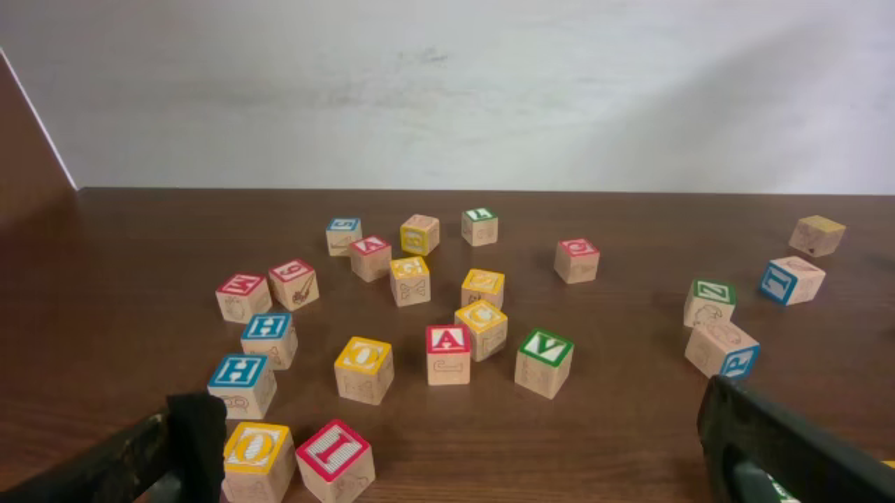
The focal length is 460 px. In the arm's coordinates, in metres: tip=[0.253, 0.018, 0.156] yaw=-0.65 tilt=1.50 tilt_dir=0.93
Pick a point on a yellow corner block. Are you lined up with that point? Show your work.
Yellow corner block: pixel (256, 440)
Where the gripper would land, going straight down: below the image
Offset right in the image ≈ -0.105 m
Offset up in the image ≈ 0.096 m
Image right, in the arm's axes = (cos(yaw), sin(yaw)) = (cos(-0.65), sin(-0.65)) = (0.796, -0.605)
Image up, in the arm's axes = (-sin(yaw), cos(yaw)) = (0.605, 0.796)
Move = offset right × image right + offset up × image up = -0.105 × (0.796, -0.605) + 0.096 × (0.605, 0.796) = (-0.026, 0.140) m
New position = tip + move = (0.253, 0.018) + (-0.026, 0.140) = (0.227, 0.158) m
Length of the move = √((-0.026)² + 0.140²) = 0.142 m
Lined up (within 0.02 m)? 0.142 ≥ 0.02, so no
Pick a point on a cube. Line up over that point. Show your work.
Cube: pixel (790, 278)
Where the gripper would land, going straight down: below the image
Offset right in the image ≈ 0.296 m
Offset up in the image ≈ 0.263 m
Image right, in the arm's axes = (cos(yaw), sin(yaw)) = (cos(-0.65), sin(-0.65)) = (0.796, -0.605)
Image up, in the arm's axes = (-sin(yaw), cos(yaw)) = (0.605, 0.796)
Move = offset right × image right + offset up × image up = 0.296 × (0.796, -0.605) + 0.263 × (0.605, 0.796) = (0.395, 0.030) m
New position = tip + move = (0.253, 0.018) + (0.395, 0.030) = (0.648, 0.048) m
Length of the move = √(0.395² + 0.030²) = 0.396 m
Lined up before the move (within 0.02 m)? 0.396 ≥ 0.02, so no
